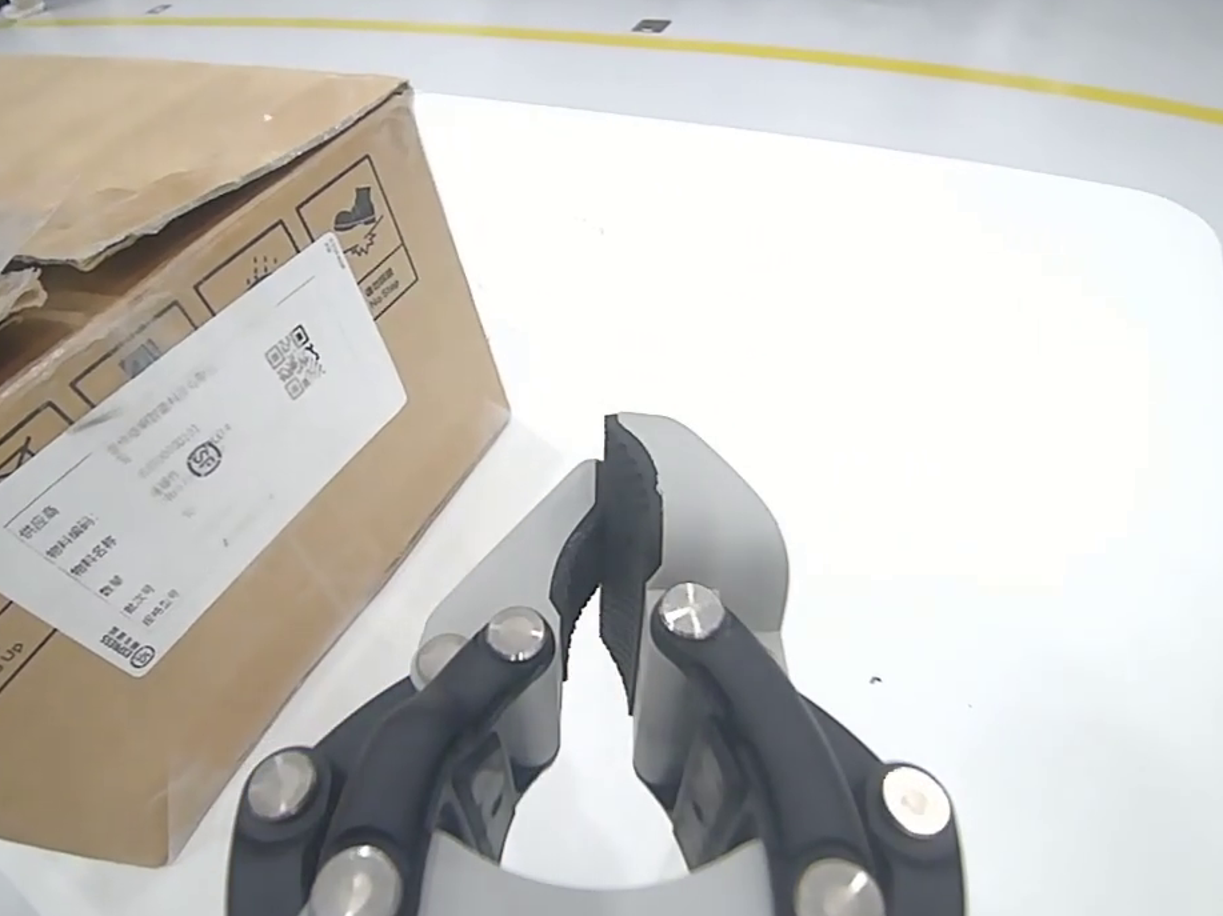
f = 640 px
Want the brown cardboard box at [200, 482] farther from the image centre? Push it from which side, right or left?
right
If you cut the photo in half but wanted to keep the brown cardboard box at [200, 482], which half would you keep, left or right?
left
